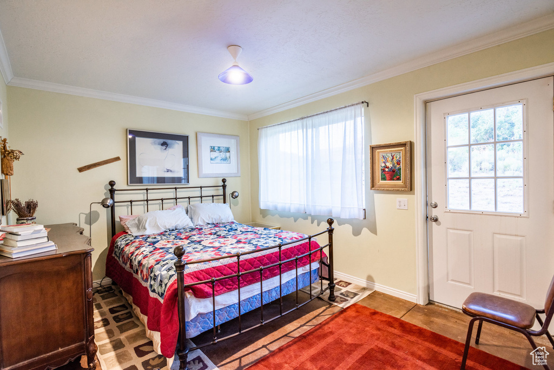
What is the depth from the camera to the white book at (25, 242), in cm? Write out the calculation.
Edge pixels: (3, 242), (48, 241)
True size parallel to the image plane ~ 28.8 cm
Size in pixels = sqrt((48 - 3)**2 + (242 - 241)**2) = 45 px
Focal length ~ 270 px
Depth = focal length * true size / size in pixels = 270 * 28.8 / 45 = 172.8 cm
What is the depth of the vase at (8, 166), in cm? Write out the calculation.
Edge pixels: (8, 158), (8, 175)
True size parallel to the image plane ~ 16.6 cm
Size in pixels = 175 - 158 = 17 px
Depth = focal length * true size / size in pixels = 270 * 16.6 / 17 = 263.6 cm
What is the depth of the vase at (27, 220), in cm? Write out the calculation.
Edge pixels: (16, 221), (36, 219)
True size parallel to the image plane ~ 19.3 cm
Size in pixels = sqrt((36 - 16)**2 + (221 - 219)**2) = 20 px
Depth = focal length * true size / size in pixels = 270 * 19.3 / 20 = 260.6 cm
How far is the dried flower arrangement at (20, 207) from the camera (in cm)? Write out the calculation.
Edge pixels: (7, 205), (37, 207)
True size parallel to the image plane ~ 30.0 cm
Size in pixels = sqrt((37 - 7)**2 + (207 - 205)**2) = 30 px
Depth = focal length * true size / size in pixels = 270 * 30.0 / 30 = 270.0 cm
